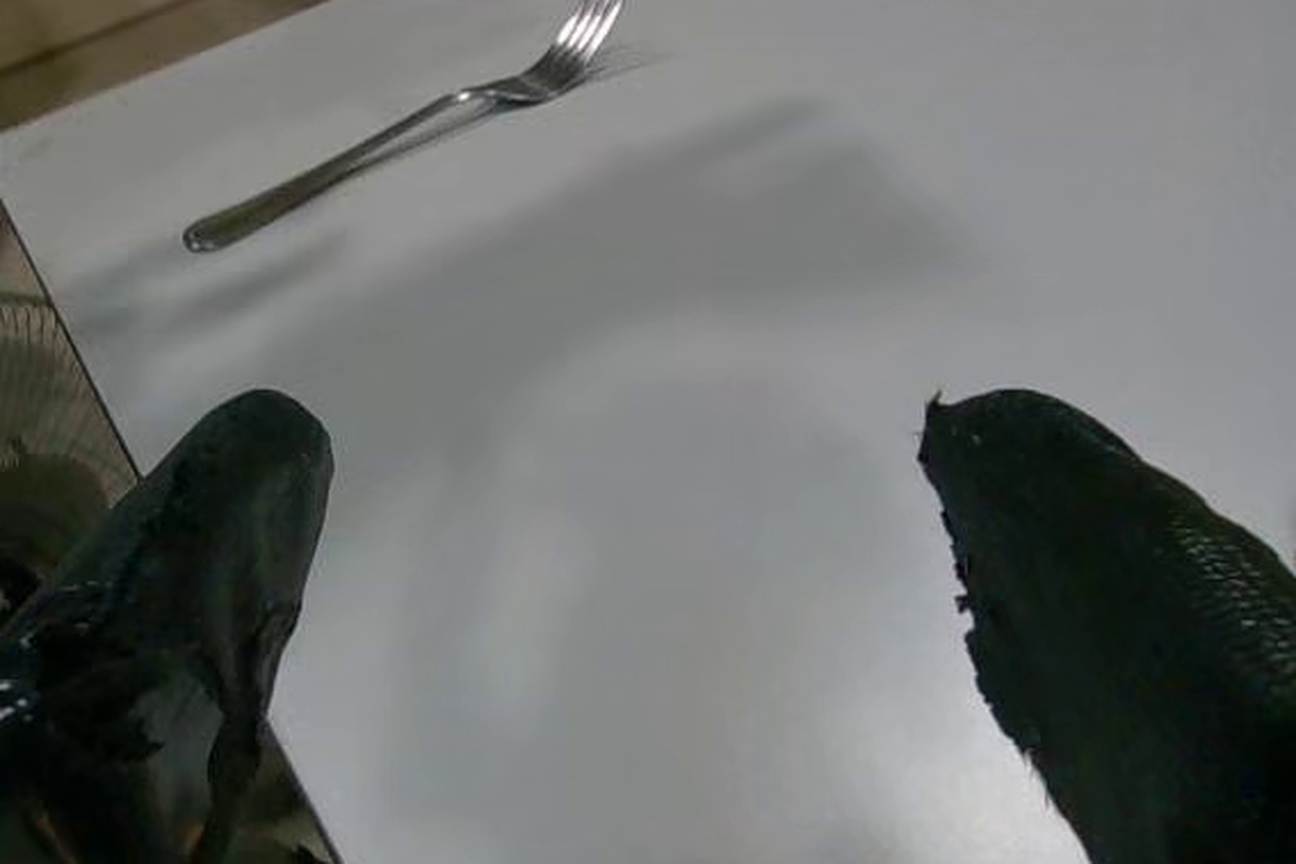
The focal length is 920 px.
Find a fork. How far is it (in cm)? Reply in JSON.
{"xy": [407, 128], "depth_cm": 41.1}
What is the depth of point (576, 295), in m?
0.318
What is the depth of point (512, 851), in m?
0.191
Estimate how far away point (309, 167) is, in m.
0.404
